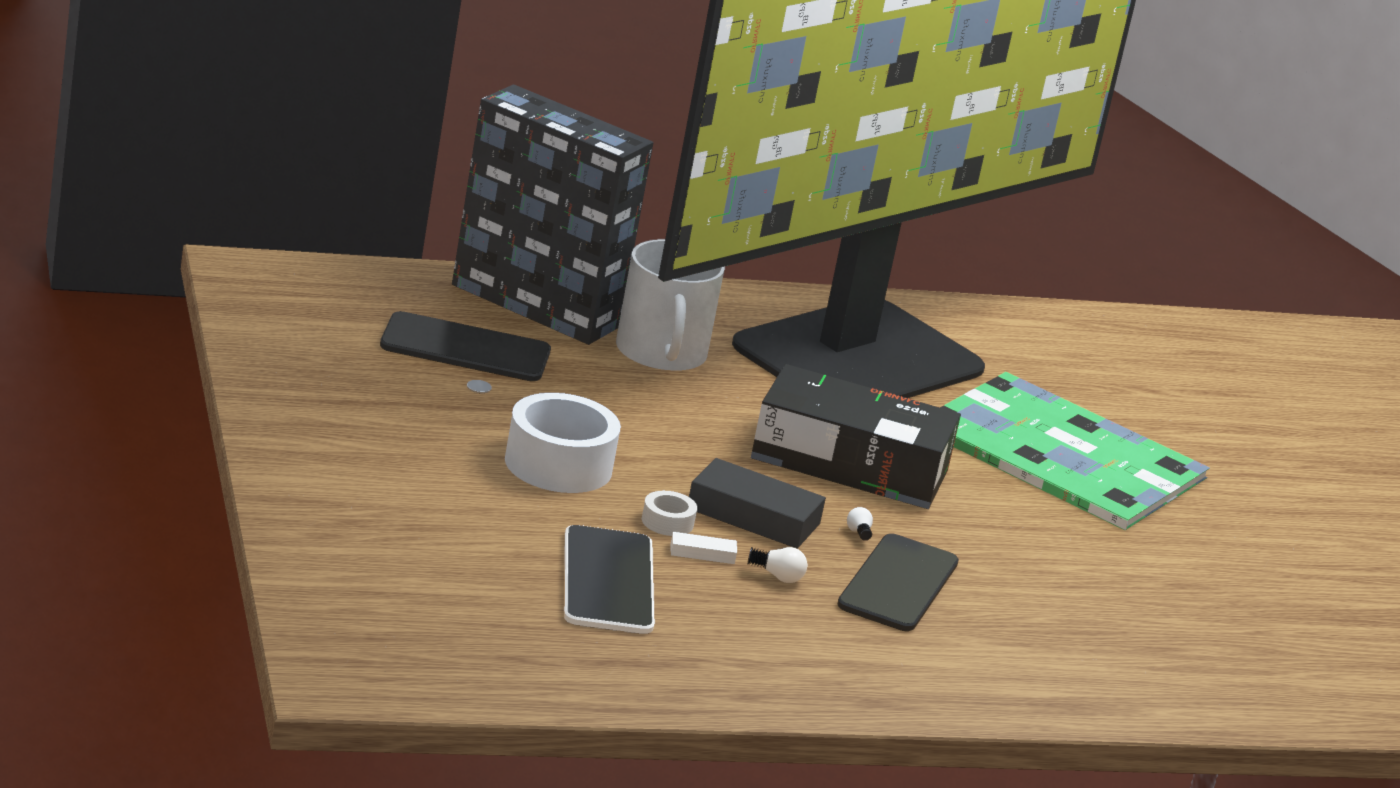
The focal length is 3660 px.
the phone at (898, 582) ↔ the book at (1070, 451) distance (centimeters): 35
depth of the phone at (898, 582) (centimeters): 323
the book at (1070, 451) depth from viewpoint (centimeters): 351
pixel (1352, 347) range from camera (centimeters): 386
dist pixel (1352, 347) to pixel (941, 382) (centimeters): 52
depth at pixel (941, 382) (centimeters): 360
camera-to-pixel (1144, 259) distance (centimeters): 601
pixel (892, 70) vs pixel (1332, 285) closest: pixel (892, 70)
